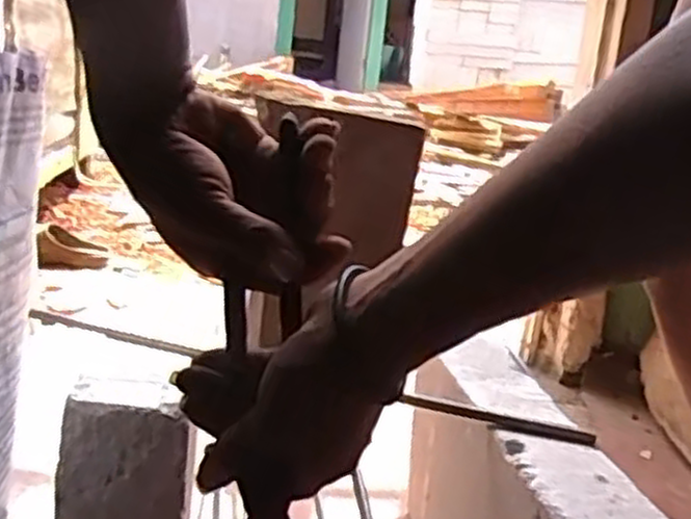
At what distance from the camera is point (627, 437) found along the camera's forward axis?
1.171 m

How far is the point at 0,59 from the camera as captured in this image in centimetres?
47.0

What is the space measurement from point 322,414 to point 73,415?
274mm

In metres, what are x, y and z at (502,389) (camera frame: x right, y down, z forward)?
(0.130, 0.107, 0.687)

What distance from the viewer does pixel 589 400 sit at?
1200mm

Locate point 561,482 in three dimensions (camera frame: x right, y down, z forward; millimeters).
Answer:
(150, 154, 577)

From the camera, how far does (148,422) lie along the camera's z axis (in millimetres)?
640

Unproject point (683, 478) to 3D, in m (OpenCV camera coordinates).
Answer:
(0.422, 0.274, 1.042)

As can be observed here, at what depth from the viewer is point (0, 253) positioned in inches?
19.18

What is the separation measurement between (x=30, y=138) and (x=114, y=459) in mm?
260

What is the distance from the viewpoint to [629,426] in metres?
1.177

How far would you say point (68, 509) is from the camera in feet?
2.111

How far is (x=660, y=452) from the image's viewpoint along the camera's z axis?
1092 mm

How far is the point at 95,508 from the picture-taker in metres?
0.647

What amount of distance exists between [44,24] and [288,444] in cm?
182.5

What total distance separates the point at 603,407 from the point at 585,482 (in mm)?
648
